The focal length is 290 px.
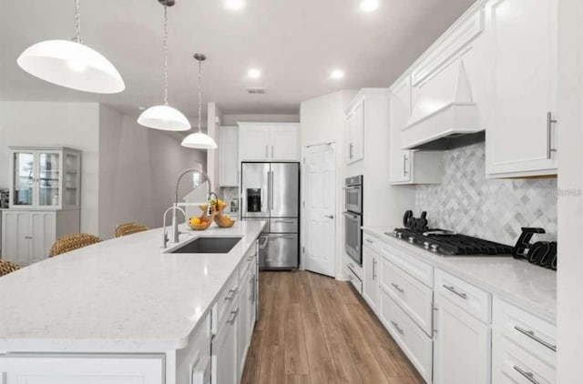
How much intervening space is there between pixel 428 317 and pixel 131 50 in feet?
12.3

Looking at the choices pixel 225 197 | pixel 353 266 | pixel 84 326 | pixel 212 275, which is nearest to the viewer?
pixel 84 326

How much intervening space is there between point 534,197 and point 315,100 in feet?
11.4

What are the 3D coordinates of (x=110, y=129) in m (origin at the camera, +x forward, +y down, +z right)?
(5.41, -1.16, -3.37)

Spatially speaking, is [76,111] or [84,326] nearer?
[84,326]

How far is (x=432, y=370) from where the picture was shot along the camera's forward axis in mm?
1694

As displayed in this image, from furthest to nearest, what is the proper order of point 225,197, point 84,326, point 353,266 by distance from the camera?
point 225,197, point 353,266, point 84,326

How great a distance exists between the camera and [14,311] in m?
0.80

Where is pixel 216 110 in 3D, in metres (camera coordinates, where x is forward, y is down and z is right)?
(5.00, -1.40, -1.29)

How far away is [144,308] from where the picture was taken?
830 millimetres

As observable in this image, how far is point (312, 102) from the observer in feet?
15.3

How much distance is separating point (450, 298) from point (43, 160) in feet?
19.0

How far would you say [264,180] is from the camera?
471 cm

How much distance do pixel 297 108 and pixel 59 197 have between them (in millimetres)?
4118

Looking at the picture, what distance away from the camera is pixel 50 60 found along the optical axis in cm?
135

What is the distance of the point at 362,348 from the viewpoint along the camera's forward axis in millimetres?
2311

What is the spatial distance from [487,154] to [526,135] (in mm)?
276

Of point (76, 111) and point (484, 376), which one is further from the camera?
point (76, 111)

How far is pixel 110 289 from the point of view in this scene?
3.26 feet

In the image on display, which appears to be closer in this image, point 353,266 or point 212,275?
point 212,275

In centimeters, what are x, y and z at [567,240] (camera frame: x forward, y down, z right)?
(68, 11, 65)

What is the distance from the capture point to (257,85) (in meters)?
4.13

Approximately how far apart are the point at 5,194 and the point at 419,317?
624cm
